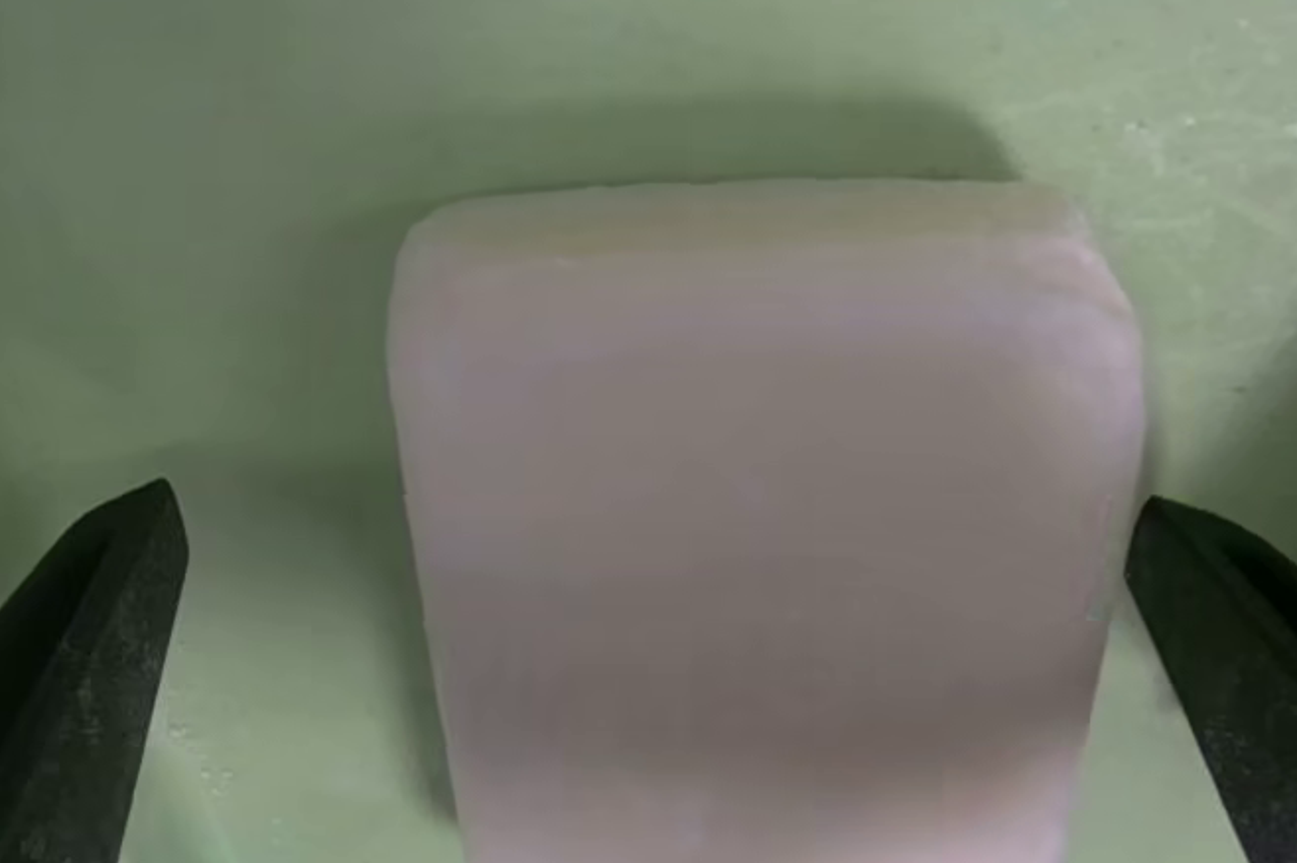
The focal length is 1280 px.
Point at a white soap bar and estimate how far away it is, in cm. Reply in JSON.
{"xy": [769, 393], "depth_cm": 9.6}
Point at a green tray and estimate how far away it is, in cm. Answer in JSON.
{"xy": [103, 97], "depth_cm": 11.3}
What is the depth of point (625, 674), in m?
0.11
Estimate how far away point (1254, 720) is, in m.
0.10
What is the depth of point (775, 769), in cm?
11.6
